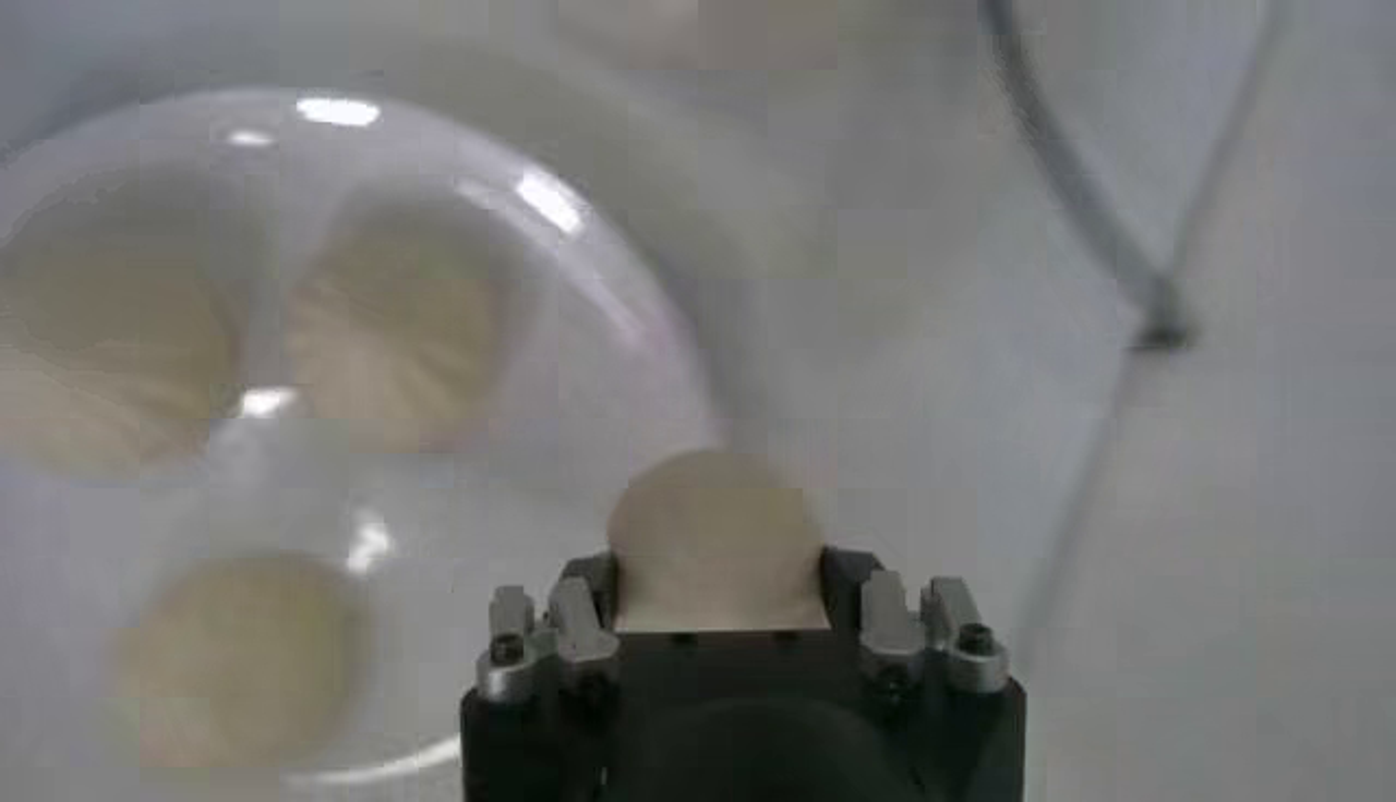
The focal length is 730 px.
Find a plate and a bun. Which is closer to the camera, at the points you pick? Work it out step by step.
Plate: pixel (635, 358), depth: about 31.2 cm
Bun: pixel (714, 537), depth: about 22.9 cm
Depths: 22.9 < 31.2
Answer: bun
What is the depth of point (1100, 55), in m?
0.38
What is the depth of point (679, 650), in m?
0.16
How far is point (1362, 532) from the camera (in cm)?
42.8
